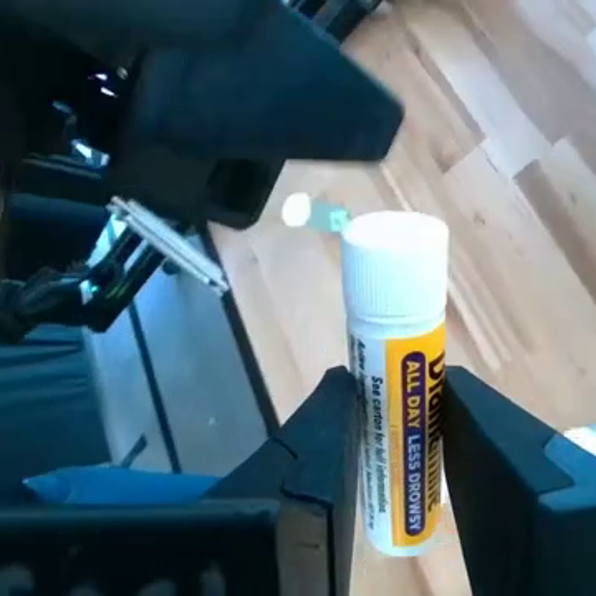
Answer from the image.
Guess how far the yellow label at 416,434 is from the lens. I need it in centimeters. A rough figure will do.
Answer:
10 centimeters.
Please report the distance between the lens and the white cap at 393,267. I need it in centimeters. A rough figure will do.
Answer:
9 centimeters.
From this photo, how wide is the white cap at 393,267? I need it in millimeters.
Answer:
17 millimeters.
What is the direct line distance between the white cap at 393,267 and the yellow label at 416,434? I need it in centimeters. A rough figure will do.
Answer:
3 centimeters.
